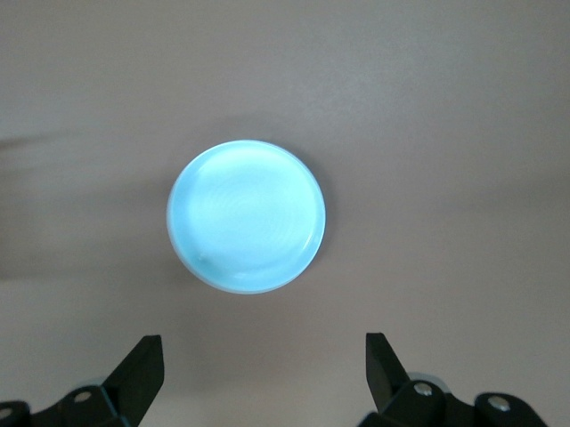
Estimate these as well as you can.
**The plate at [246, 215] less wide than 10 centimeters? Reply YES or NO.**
NO

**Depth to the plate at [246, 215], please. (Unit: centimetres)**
~42.3 centimeters

